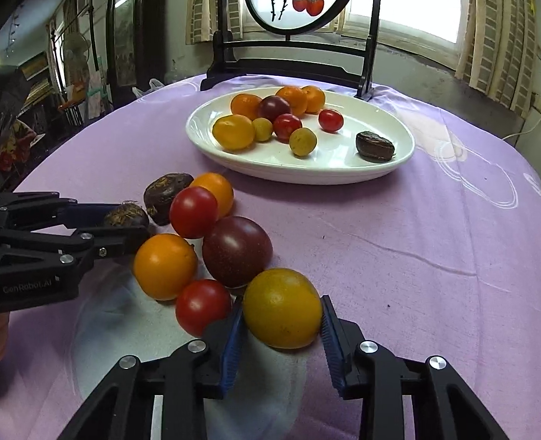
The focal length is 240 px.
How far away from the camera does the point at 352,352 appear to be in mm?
71

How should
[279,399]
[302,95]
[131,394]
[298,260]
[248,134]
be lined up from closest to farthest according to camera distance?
1. [131,394]
2. [279,399]
3. [298,260]
4. [248,134]
5. [302,95]

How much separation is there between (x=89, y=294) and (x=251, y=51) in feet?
4.235

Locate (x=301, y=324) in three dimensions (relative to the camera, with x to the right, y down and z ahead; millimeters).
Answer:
(13, 44, 92)

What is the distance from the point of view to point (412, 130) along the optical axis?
0.980 ft

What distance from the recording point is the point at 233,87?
445 millimetres

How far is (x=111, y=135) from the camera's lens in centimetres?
31.5

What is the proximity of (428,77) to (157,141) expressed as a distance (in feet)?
3.367

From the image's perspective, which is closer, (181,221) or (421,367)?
(421,367)

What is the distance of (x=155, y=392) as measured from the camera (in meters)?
0.058

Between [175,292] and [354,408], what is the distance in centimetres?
11.2

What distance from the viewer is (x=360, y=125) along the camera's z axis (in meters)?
0.284

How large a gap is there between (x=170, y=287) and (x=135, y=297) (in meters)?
0.040

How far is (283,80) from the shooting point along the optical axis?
46.9 cm

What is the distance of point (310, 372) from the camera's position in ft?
0.328

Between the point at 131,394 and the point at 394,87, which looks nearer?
the point at 131,394

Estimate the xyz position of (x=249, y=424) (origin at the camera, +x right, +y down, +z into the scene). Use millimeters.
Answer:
(-12, 96, 81)

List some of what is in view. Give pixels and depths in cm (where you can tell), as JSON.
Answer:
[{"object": "yellow-green tomato", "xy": [282, 307], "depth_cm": 9.3}, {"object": "dark purple tomato", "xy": [237, 250], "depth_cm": 11.5}, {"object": "round painted panel", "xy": [297, 3]}, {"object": "small red tomato", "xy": [202, 307], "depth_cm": 10.3}, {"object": "white oval plate", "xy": [359, 172], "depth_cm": 16.2}]
